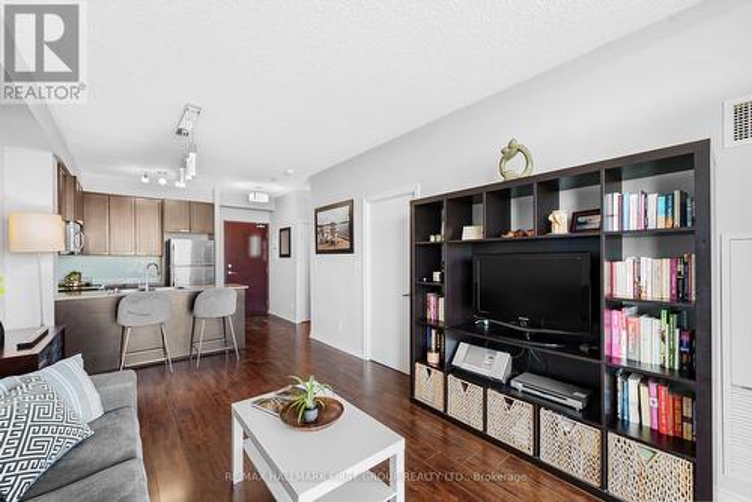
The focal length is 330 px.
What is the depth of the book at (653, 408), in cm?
170.9
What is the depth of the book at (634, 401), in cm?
177.3
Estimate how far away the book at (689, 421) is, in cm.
160.3
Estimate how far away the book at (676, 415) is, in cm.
164.1
